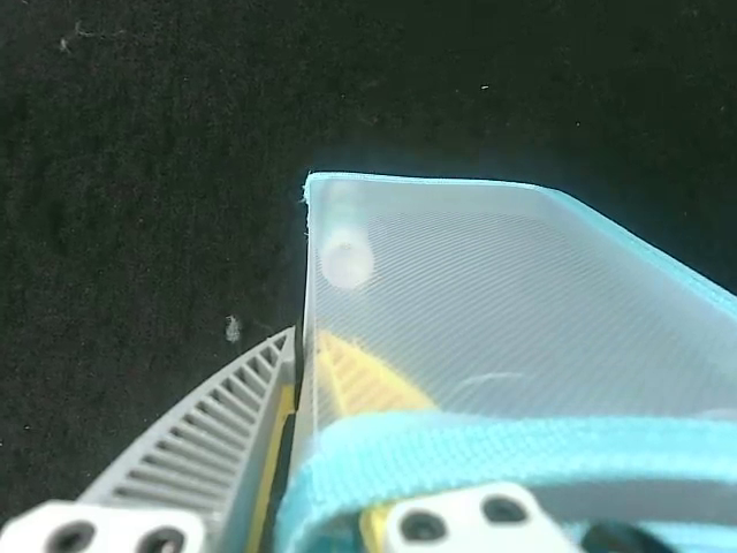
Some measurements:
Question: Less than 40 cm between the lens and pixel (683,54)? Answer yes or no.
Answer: Yes

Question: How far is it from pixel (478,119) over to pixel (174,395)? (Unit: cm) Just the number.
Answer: 20.3

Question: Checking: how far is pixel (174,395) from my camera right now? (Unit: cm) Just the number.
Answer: 24.6

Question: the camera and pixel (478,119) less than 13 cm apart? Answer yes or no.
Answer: No

